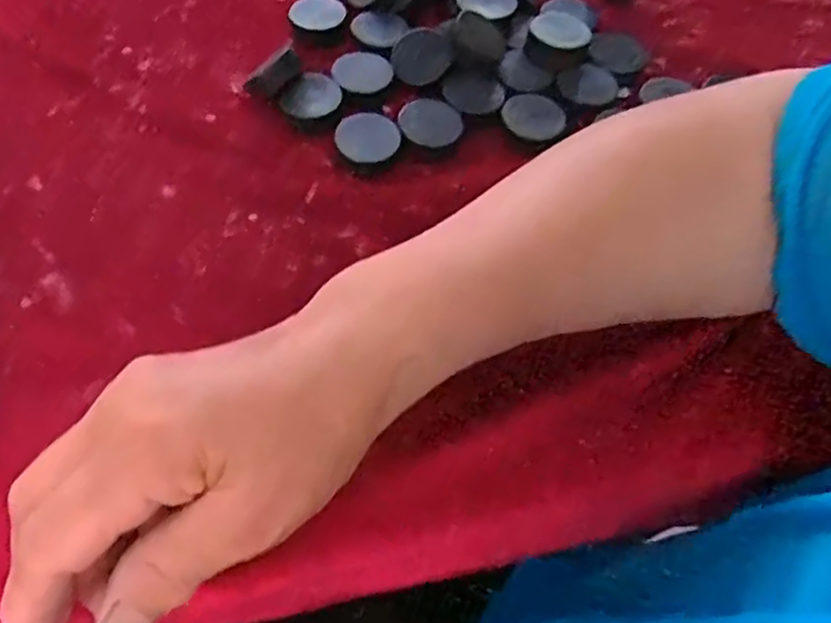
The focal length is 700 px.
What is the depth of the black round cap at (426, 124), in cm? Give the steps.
Endpoints: (397, 123), (463, 123)
Physical size ≈ 3.4 cm
Size in pixels = 463 − 397 = 66 px
Distance = focal length × physical size ÷ size in pixels = 700 × 3.4 ÷ 66 = 36.1 cm
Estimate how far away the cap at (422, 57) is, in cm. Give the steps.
Endpoints: (390, 57), (454, 57)
Physical size ≈ 3.4 cm
Size in pixels = 454 − 390 = 64 px
Distance = focal length × physical size ÷ size in pixels = 700 × 3.4 ÷ 64 = 37.2 cm
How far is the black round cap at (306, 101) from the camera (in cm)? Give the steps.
Endpoints: (289, 118), (333, 79)
Physical size ≈ 3.1 cm
Size in pixels = √((333 − 289)² + (118 − 79)²) = 59 px
Distance = focal length × physical size ÷ size in pixels = 700 × 3.1 ÷ 59 = 36.8 cm
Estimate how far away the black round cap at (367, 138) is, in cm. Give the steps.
Endpoints: (333, 138), (401, 138)
Physical size ≈ 3.4 cm
Size in pixels = 401 − 333 = 68 px
Distance = focal length × physical size ÷ size in pixels = 700 × 3.4 ÷ 68 = 35.0 cm
